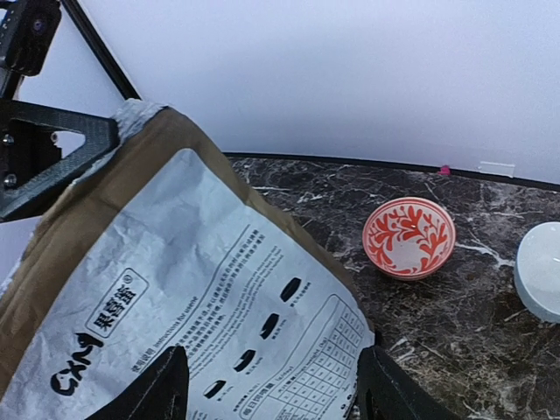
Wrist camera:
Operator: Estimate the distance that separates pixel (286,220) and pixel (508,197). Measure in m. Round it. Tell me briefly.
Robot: Measured in 3D, the distance from pixel (286,220) to pixel (508,197) is 0.38 m.
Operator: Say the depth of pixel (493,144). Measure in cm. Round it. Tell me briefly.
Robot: Looking through the camera, pixel (493,144) is about 38 cm away.
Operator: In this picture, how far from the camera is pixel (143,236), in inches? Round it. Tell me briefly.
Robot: Pixel (143,236) is at a depth of 6 in.
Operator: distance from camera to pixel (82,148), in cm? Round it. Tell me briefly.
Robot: The distance between the lens and pixel (82,148) is 12 cm.
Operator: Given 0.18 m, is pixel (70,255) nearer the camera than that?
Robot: yes
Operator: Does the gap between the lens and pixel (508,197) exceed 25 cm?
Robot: yes
